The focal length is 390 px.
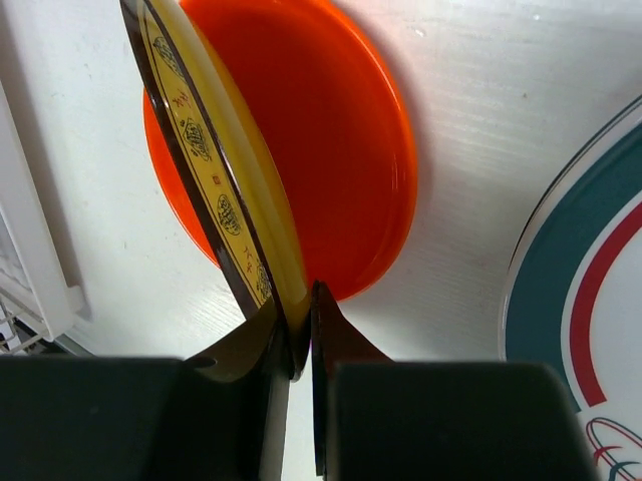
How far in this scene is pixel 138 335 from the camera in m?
0.373

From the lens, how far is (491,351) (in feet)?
0.592

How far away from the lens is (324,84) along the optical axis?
6.08 inches

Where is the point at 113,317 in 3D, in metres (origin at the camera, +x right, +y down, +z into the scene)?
(-0.205, 0.070, 0.385)

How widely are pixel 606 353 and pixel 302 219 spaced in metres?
0.131

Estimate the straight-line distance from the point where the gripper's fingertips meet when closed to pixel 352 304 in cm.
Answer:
6.8

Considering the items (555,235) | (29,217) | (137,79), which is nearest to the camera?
(555,235)

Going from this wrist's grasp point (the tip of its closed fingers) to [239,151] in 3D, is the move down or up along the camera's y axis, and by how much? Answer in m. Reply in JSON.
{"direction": "up", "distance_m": 0.042}

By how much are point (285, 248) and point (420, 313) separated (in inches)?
4.01

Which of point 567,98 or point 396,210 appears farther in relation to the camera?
point 396,210

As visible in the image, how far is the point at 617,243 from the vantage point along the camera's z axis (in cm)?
11.6

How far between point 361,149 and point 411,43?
42mm

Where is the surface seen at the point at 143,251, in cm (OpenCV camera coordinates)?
(-13.6, 0.3, 29.9)

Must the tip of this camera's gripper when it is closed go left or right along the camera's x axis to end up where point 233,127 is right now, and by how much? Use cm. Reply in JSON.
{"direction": "left", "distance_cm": 1.7}

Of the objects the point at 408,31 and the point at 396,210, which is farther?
the point at 396,210

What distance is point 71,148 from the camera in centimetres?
28.7

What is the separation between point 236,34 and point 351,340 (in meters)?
0.138

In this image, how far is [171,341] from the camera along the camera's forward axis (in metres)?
0.345

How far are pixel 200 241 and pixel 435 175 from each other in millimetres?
137

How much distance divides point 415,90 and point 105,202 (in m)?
0.251

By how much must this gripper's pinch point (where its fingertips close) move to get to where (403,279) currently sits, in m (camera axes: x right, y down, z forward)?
(0.046, -0.001, 0.039)

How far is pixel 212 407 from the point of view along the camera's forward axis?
48 millimetres

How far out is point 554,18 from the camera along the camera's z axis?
0.384ft

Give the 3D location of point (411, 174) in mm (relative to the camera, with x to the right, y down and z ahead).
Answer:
(34, -27, 149)

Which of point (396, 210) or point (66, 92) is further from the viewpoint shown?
point (66, 92)

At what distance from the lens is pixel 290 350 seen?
0.121 m

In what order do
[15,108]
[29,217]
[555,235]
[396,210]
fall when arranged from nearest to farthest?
1. [555,235]
2. [396,210]
3. [15,108]
4. [29,217]
